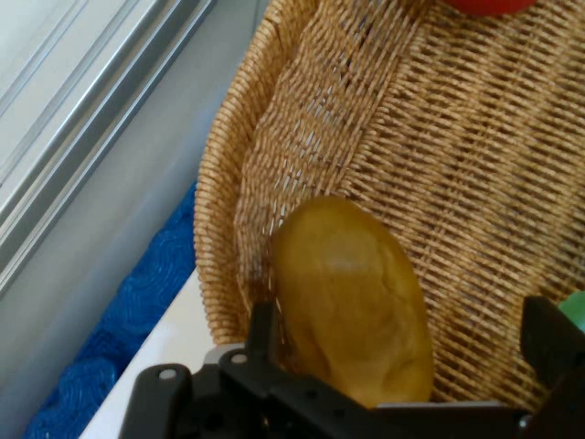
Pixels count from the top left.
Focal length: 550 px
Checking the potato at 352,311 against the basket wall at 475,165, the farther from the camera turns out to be the basket wall.
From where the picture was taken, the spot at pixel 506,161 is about 25.9cm away.
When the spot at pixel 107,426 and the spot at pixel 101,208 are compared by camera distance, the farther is the spot at pixel 101,208.
